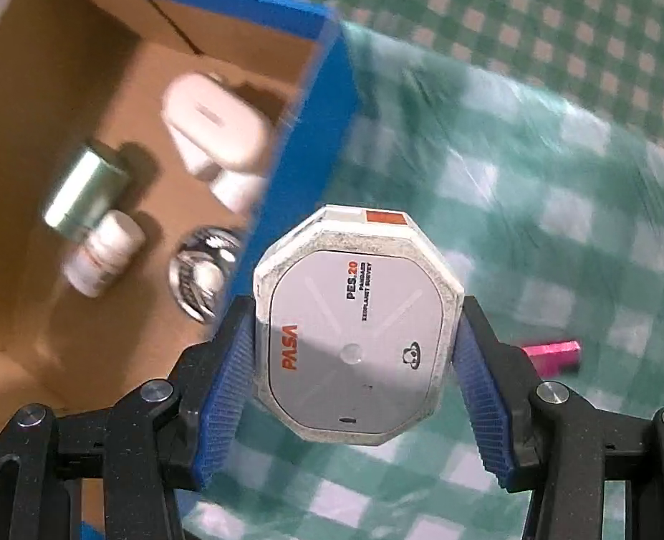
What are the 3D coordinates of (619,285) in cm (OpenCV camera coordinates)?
(18.4, 1.7, 24.3)

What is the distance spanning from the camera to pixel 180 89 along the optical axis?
227 mm

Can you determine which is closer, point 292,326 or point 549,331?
point 292,326

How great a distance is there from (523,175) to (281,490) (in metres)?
0.262

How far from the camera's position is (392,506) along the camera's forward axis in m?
0.268

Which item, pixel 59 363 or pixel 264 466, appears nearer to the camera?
pixel 264 466

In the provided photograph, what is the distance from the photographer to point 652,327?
0.239 m

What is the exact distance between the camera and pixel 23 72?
0.758 feet

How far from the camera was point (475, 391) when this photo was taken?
0.313 feet

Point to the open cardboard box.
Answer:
(301, 134)

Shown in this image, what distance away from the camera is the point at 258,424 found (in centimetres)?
27.9

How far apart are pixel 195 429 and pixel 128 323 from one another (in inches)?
9.69

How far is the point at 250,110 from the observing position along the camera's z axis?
222 mm

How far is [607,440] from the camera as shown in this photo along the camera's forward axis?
69 mm

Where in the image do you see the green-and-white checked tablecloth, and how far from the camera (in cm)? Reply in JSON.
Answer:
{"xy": [624, 234], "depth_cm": 24.1}

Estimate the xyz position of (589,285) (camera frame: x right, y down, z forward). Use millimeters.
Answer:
(162, 15, 246)

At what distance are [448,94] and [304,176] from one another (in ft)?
0.388

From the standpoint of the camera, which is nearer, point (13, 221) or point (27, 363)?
point (13, 221)

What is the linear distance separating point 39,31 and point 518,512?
0.467m
